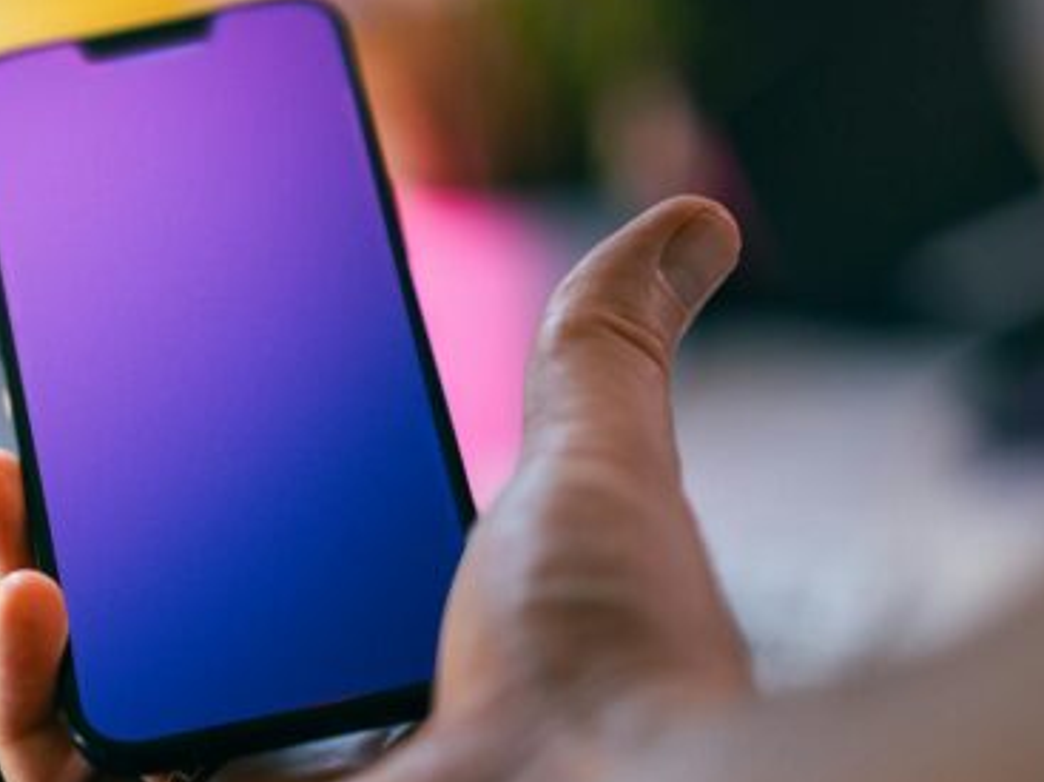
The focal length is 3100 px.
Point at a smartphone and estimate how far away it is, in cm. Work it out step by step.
Position in the image: (214, 385)
Edges: (157, 27), (277, 743)
Span in the image = √((277 − 157)² + (743 − 27)²) = 726 px
Physical span ≈ 14.0 cm
Distance = focal length × physical span / span in the image = 3100 × 14.0 / 726 = 59.8 cm
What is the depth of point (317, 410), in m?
0.595
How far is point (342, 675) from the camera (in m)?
0.583
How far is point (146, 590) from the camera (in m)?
0.593
